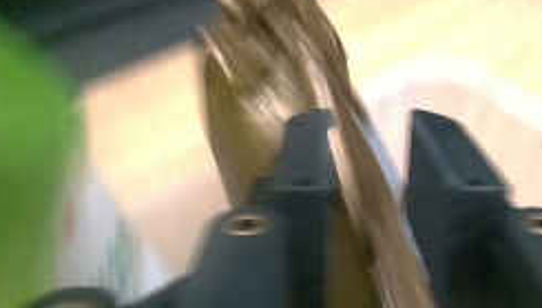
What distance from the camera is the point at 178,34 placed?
5.465ft

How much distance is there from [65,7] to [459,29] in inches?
67.80

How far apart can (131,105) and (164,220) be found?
11.2 centimetres

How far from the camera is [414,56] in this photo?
38.0cm

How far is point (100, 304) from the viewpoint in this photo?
0.223 feet

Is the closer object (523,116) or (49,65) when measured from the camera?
(523,116)

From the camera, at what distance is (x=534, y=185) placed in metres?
0.28

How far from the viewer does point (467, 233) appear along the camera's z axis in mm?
80

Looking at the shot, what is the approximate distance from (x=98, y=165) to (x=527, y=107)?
0.30m

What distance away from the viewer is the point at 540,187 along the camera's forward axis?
27.5cm

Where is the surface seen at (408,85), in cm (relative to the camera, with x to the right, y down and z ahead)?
(10.4, -5.2, 35.5)

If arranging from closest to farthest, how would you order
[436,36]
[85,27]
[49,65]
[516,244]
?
[516,244] → [436,36] → [49,65] → [85,27]

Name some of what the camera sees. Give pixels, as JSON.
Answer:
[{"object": "blurred brown-gold packet", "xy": [277, 23]}]

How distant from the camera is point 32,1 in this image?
6.156 ft

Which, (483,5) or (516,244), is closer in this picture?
(516,244)

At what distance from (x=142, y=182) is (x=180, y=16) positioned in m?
1.54

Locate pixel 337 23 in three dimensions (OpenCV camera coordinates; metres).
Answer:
(0.060, -0.115, 0.423)

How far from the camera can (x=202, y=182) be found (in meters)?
0.30
